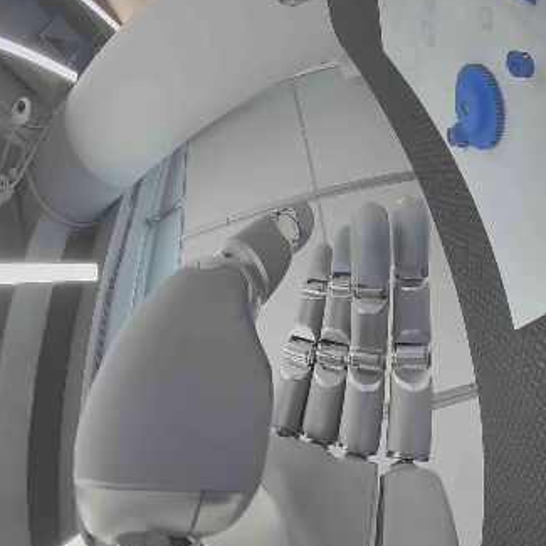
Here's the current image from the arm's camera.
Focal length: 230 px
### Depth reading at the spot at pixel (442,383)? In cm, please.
72.1 cm

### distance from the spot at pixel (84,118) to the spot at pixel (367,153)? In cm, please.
164.2 cm

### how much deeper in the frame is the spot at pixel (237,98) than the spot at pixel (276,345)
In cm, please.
36.3 cm

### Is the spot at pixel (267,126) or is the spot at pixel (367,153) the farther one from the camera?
The spot at pixel (267,126)

